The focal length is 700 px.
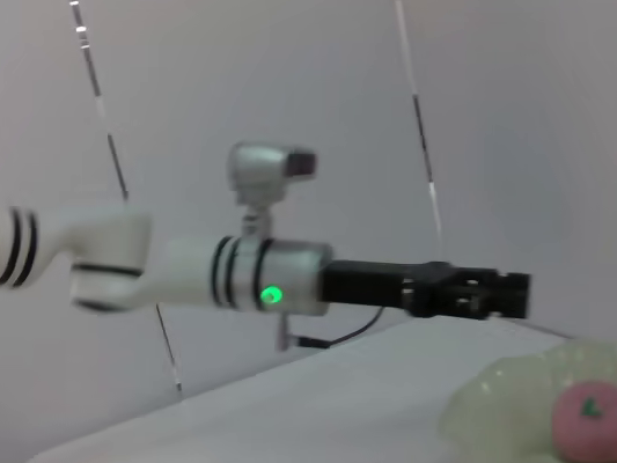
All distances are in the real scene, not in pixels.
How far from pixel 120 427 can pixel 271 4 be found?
1.811ft

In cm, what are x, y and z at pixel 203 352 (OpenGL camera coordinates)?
(-13.7, -15.8, -91.6)

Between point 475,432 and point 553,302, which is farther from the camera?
point 553,302

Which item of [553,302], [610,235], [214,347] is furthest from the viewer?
[214,347]

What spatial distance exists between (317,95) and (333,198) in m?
0.136

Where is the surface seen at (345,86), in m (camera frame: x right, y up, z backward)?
(0.049, 0.192, -0.929)

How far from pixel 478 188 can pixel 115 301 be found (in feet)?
1.654

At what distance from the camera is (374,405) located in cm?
72.8

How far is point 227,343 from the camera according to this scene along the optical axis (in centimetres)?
92.3

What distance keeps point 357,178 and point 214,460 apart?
42.0 centimetres

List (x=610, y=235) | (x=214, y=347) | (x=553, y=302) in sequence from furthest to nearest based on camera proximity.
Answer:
1. (x=214, y=347)
2. (x=553, y=302)
3. (x=610, y=235)

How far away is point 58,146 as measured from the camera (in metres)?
0.835

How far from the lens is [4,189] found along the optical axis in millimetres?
824

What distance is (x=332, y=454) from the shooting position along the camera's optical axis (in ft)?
2.114

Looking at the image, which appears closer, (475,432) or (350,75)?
(475,432)

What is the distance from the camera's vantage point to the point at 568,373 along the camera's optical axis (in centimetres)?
59.2

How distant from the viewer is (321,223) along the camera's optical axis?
93.9 cm

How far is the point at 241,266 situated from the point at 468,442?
214mm

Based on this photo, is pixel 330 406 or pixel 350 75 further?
pixel 350 75

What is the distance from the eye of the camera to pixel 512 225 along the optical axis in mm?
824

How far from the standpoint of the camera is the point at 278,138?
91.0 cm

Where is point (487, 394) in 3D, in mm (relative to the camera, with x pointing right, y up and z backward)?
(150, -136, -580)

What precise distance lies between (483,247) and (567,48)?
302mm
